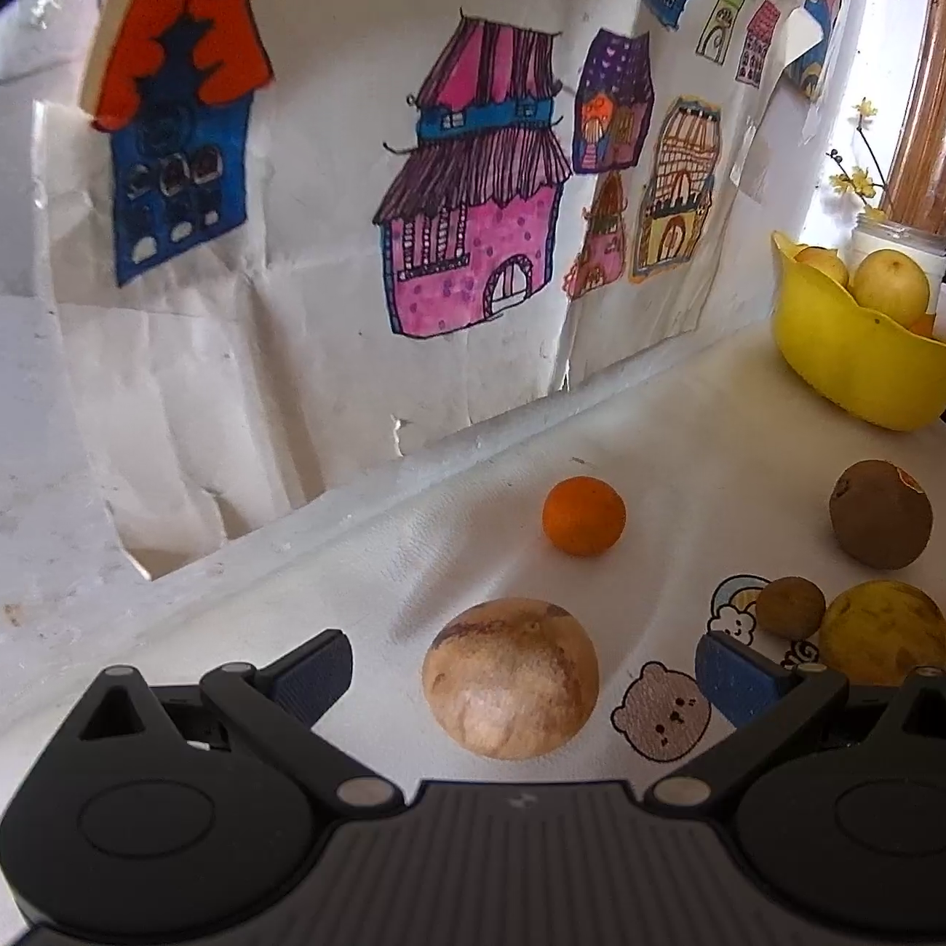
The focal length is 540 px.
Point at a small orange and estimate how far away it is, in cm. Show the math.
Pixel: (583, 515)
Opposite edges: (542, 509), (625, 525)
Span in pixels = √((625 - 542)² + (525 - 509)²) = 85 px
Actual span ≈ 3.5 cm
Distance = focal length × actual span / span in pixels = 540 × 3.5 / 85 = 22.2 cm
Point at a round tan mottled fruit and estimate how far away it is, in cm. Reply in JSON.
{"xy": [510, 679], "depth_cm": 13.5}
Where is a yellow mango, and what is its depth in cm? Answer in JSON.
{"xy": [883, 632], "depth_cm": 15.7}
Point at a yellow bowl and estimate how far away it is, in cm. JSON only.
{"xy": [861, 363], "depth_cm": 32.3}
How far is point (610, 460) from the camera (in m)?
0.27
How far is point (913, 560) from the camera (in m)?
0.23
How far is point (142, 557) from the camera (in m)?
0.11
